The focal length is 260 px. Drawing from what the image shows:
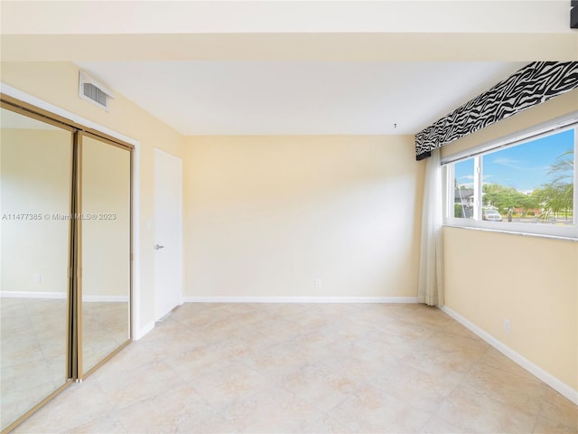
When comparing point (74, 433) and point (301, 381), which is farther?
point (301, 381)

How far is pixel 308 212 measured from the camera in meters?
3.87

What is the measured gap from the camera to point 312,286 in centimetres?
388

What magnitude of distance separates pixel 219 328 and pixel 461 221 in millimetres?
3298

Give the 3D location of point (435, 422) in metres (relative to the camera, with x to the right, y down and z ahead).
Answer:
(0.96, 1.35, 1.68)

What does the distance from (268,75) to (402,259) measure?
3.13m

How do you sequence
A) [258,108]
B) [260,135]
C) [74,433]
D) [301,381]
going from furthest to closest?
[260,135], [258,108], [301,381], [74,433]

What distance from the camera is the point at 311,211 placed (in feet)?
12.7

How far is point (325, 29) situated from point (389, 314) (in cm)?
334

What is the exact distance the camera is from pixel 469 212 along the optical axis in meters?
3.19

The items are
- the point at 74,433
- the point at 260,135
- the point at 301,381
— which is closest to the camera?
the point at 74,433

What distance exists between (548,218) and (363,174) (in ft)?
6.88

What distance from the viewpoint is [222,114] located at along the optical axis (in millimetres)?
2965

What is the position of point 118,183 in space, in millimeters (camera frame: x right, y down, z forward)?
(-1660, -330, 2494)

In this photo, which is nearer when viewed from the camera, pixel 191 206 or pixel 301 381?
pixel 301 381

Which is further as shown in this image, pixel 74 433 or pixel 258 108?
pixel 258 108

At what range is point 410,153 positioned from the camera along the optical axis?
3.84 meters

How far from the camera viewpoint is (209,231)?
3904mm

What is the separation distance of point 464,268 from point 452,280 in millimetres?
323

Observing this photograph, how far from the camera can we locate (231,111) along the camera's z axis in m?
2.88

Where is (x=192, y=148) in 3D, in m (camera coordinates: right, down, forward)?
(-1.45, -1.03, 3.87)

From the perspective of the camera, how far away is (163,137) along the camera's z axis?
3.27 meters

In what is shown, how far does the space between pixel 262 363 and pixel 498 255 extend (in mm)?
2544
